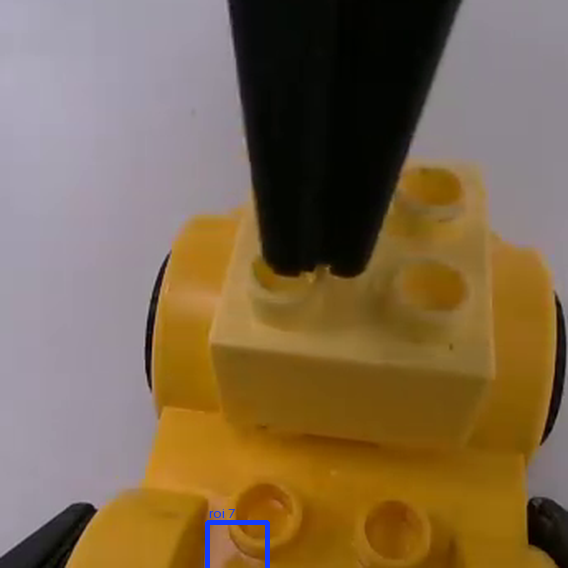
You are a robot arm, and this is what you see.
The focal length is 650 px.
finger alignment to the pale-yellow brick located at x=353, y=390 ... 0.00 meters to the right / 0.03 meters up
